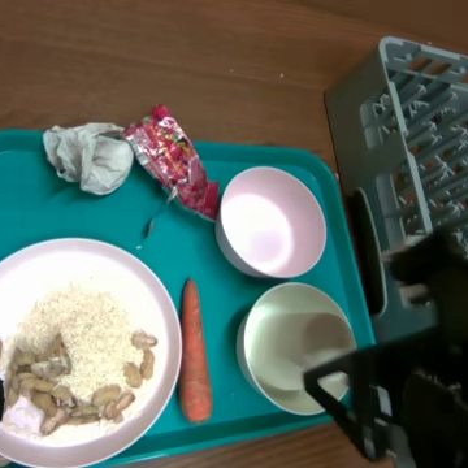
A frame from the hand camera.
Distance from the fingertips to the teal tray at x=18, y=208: 34.8 centimetres.
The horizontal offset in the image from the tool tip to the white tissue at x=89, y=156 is 10.2 centimetres to the left.
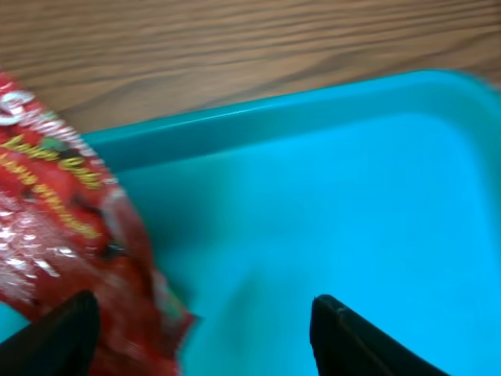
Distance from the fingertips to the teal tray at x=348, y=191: 10.3 centimetres.
